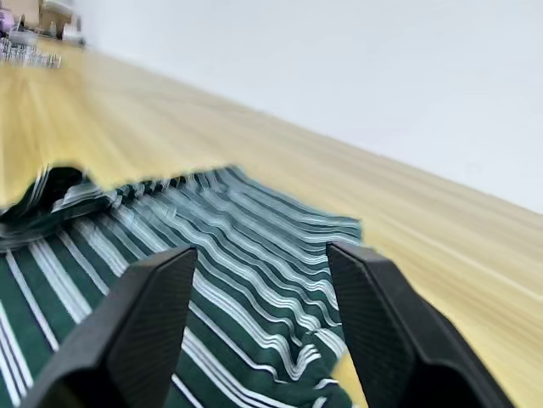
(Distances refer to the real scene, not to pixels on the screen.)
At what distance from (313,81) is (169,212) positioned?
58.4 centimetres

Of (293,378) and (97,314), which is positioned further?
(293,378)

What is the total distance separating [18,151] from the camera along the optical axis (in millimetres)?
304

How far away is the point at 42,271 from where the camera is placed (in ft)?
0.592

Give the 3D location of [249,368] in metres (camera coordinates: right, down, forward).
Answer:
(-0.013, 0.086, 0.149)

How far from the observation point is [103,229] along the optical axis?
8.78 inches

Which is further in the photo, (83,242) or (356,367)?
(83,242)

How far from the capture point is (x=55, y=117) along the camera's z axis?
0.412 m

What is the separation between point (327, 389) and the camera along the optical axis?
0.144 metres

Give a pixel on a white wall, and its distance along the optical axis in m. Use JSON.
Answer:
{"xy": [339, 69], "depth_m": 0.617}

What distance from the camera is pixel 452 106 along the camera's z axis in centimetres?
50.1

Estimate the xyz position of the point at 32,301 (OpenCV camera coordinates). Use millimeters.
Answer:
(-151, 52, 161)

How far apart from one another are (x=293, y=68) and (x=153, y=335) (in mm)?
774

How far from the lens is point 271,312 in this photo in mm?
182

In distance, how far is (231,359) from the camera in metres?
0.152

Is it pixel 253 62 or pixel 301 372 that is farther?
pixel 253 62

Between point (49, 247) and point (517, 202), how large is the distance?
0.712 m

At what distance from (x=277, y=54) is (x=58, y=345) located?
2.567 feet
